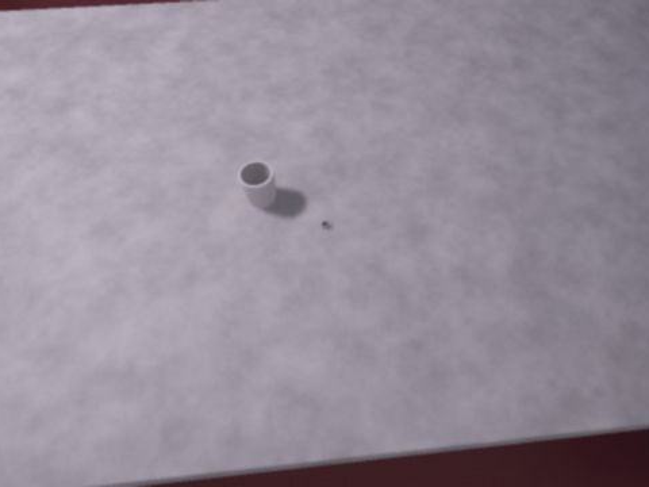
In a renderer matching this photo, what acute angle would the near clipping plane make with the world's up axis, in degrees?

58 deg

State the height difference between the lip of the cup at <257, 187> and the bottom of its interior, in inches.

2.4 inches

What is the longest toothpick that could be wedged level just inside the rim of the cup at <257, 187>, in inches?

1.9 inches

